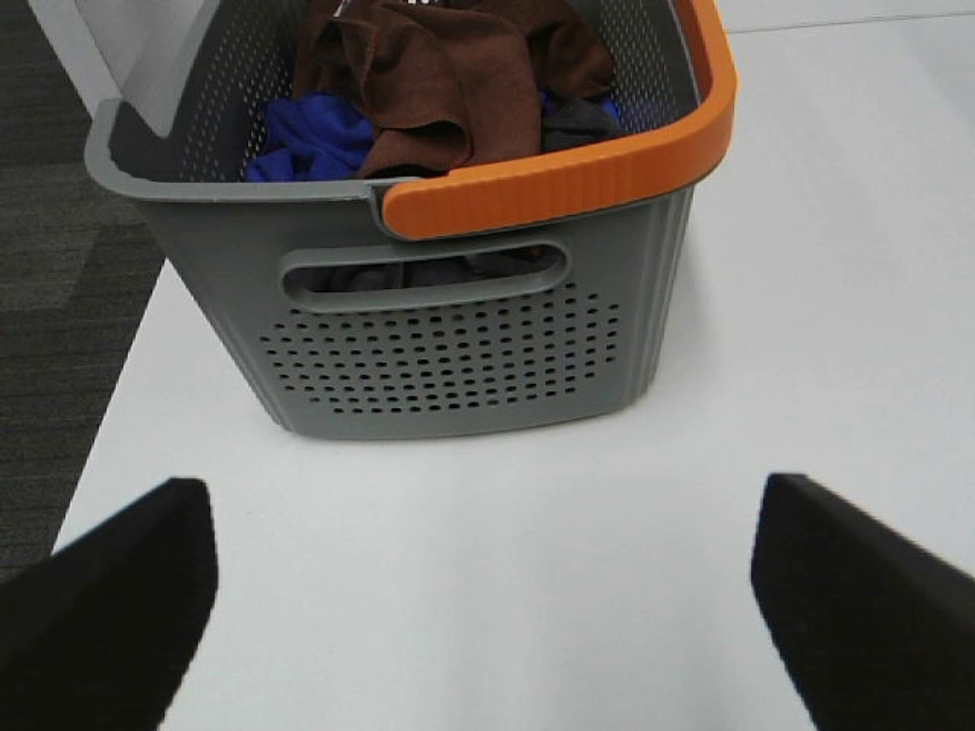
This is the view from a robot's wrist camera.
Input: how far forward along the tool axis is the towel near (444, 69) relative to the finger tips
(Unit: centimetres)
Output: ~38.1 centimetres
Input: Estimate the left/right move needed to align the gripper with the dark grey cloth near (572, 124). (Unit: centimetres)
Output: right by 6.3 centimetres
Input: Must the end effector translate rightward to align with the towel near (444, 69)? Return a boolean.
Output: false
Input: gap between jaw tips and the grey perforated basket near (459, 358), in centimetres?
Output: ~24.2 centimetres
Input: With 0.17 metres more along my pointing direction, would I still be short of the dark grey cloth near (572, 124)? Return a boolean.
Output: true
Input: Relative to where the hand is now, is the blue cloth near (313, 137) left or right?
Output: left
